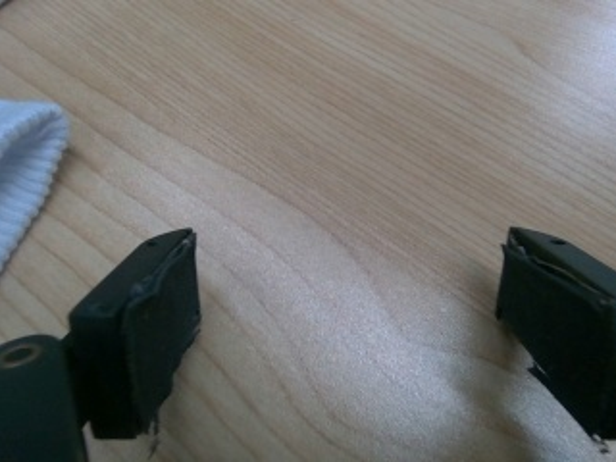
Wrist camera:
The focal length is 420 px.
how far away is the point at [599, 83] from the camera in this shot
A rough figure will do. It's roughly 0.14 m from the lens.
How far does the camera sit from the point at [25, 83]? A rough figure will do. About 0.14 m.
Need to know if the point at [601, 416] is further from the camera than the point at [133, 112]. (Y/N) N
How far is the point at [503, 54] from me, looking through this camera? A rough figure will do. Estimated at 0.14 m.
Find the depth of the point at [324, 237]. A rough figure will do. That's 0.11 m.
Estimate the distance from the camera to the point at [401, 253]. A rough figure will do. I'd estimate 0.11 m.
